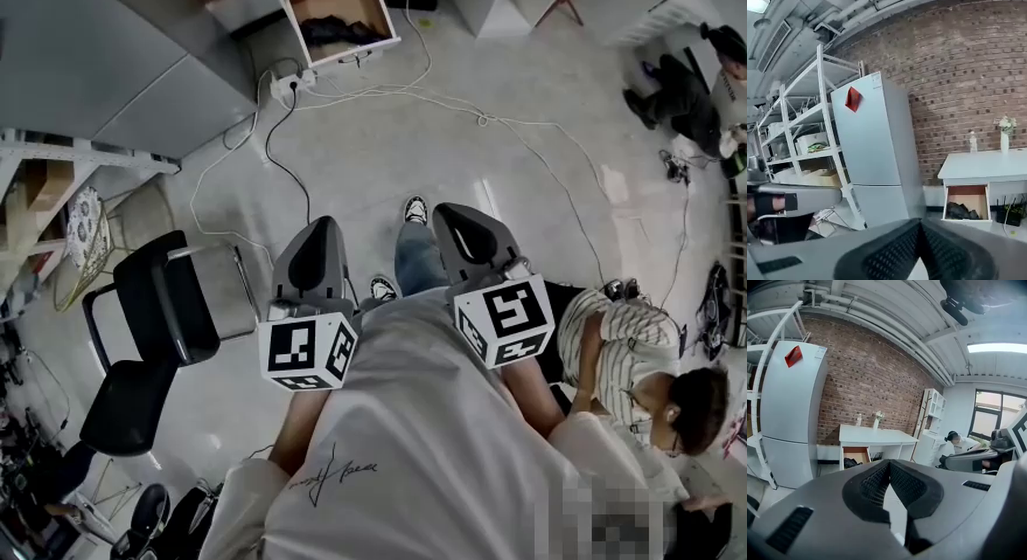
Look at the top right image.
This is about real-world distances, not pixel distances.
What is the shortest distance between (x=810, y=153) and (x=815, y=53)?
1.609 meters

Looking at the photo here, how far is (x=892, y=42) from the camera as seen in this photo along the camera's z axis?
1430 mm

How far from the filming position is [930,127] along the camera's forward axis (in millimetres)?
1366

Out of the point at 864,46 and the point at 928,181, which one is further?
the point at 864,46

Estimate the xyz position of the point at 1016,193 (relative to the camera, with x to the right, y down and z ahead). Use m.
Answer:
(1.248, 0.527, 0.870)

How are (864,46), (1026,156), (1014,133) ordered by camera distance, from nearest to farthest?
(1026,156) → (1014,133) → (864,46)

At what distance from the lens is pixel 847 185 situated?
1.213 meters

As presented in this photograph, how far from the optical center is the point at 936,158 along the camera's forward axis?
1.385 m

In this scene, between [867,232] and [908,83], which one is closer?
[867,232]

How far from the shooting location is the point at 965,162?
94.5 centimetres

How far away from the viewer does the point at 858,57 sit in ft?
5.573

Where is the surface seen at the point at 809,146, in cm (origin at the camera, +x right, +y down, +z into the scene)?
(-85.1, 6.2, 144.9)

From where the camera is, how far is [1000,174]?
1.999ft

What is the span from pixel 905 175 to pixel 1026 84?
144.1 cm

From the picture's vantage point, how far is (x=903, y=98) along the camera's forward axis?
49.26 inches

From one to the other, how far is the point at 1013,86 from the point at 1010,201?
1194 mm

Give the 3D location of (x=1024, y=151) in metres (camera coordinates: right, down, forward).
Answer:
(1.221, 0.080, 0.813)

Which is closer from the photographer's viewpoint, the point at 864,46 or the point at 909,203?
the point at 909,203

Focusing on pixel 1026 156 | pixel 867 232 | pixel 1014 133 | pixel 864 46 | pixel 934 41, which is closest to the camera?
pixel 867 232

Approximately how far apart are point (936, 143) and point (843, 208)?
133.3cm

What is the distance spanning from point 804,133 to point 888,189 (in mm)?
2086

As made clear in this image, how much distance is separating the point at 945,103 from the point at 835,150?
112.1 centimetres

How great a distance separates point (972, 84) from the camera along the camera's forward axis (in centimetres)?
108.4
